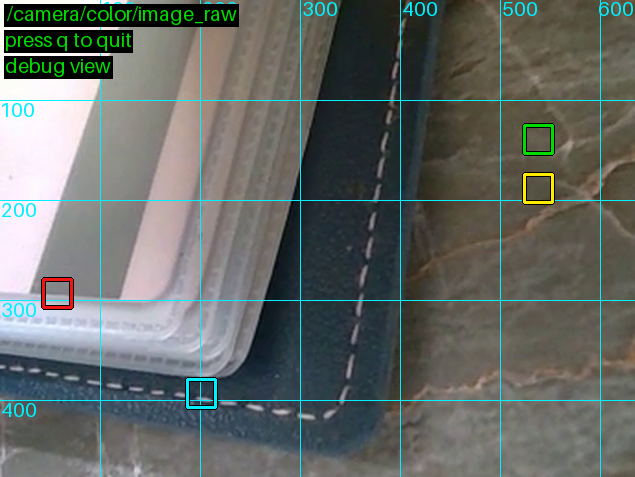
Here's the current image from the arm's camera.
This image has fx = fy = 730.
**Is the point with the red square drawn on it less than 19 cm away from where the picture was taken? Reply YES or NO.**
YES

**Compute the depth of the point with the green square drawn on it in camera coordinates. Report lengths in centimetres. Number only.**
7.6

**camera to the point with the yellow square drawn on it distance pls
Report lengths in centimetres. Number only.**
7.4

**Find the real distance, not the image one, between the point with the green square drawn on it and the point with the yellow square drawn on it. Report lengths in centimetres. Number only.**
0.6

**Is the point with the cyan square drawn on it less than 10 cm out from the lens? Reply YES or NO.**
YES

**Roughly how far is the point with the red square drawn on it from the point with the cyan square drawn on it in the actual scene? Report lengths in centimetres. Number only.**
1.9

